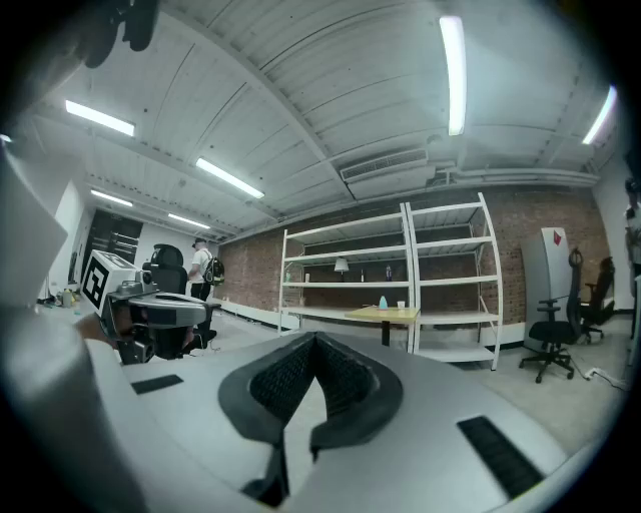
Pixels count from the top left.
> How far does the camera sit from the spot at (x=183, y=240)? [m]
4.57 m
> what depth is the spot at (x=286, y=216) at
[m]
3.68 m
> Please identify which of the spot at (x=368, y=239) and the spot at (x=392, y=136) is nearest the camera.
The spot at (x=392, y=136)
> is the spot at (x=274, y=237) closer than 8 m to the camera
Yes
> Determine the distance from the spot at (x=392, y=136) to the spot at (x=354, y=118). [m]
0.59 m
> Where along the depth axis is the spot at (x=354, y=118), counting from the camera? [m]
1.44 m
